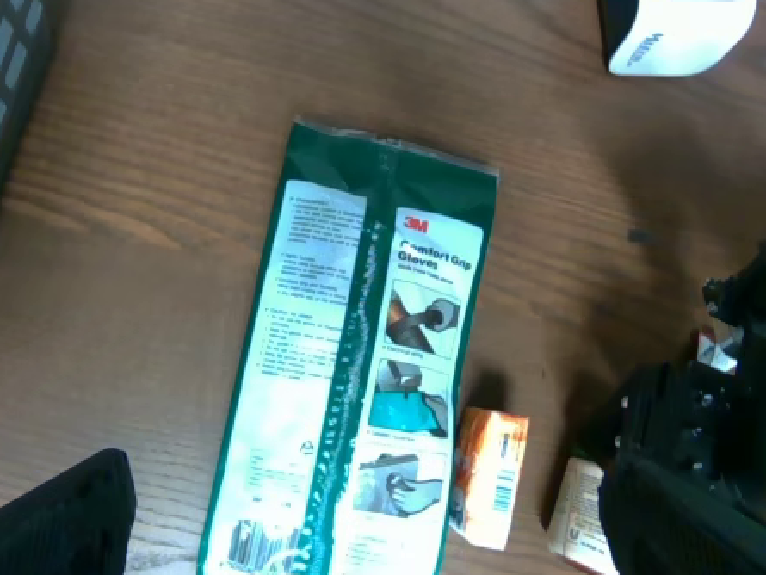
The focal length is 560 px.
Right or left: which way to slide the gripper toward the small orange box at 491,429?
Right

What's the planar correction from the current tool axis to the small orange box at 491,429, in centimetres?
7.4 centimetres right / 14.5 centimetres down

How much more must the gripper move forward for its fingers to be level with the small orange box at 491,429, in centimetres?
18.3 centimetres

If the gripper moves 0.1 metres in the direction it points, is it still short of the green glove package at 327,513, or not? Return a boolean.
True

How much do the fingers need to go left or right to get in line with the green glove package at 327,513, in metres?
0.020 metres left

